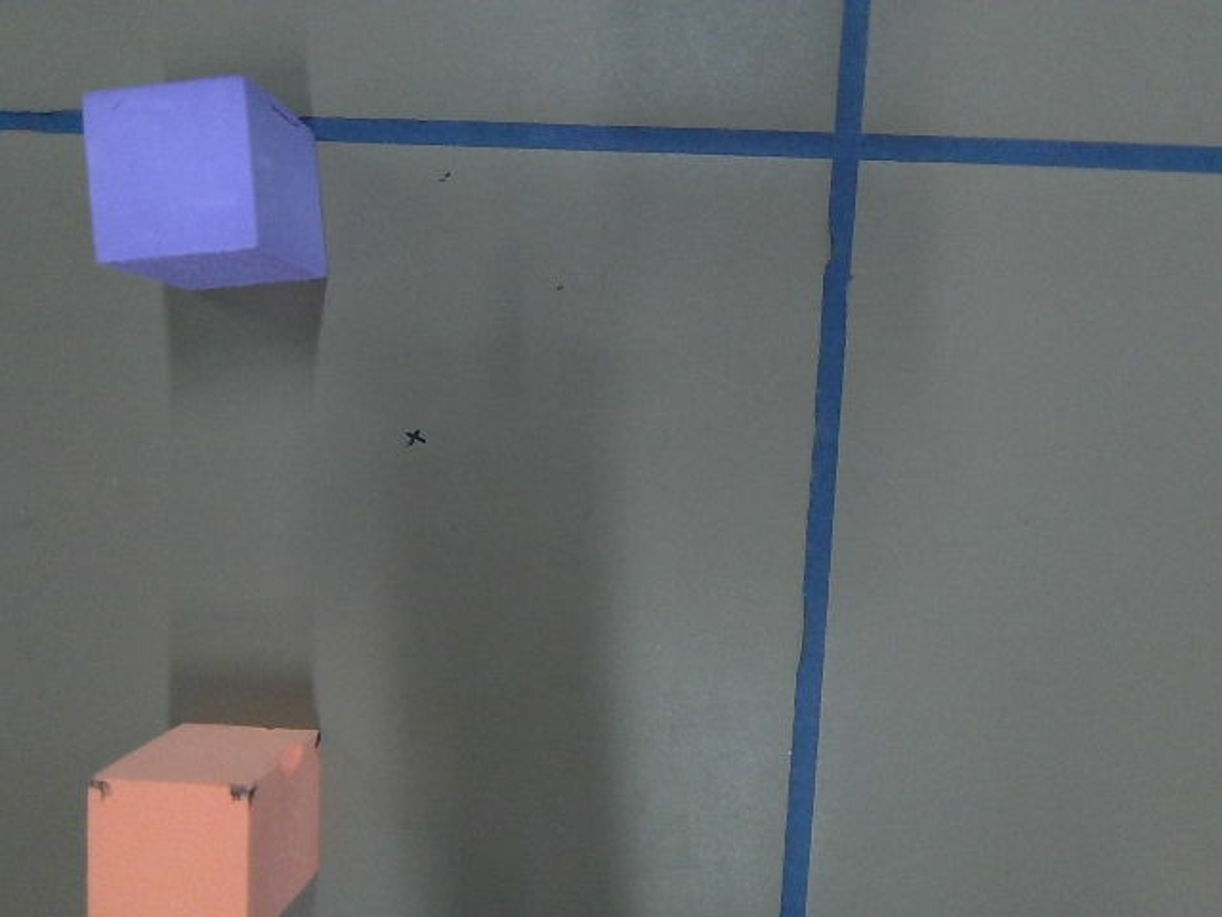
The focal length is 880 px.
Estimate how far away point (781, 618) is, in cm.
35.4
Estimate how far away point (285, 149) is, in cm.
33.1
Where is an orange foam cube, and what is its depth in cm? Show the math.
Position in the image: (205, 816)
Edge pixels: (88, 820), (317, 820)
Size in the image = 317 - 88 = 229 px
Real size ≈ 8.4 cm
Depth = focal length · real size / size in the image = 880 · 8.4 / 229 = 32.3 cm
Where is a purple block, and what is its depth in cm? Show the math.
Position in the image: (205, 199)
Edge pixels: (90, 194), (316, 173)
Size in the image = √((316 - 90)² + (194 - 173)²) = 227 px
Real size ≈ 8.1 cm
Depth = focal length · real size / size in the image = 880 · 8.1 / 227 = 31.4 cm
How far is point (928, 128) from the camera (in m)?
0.345
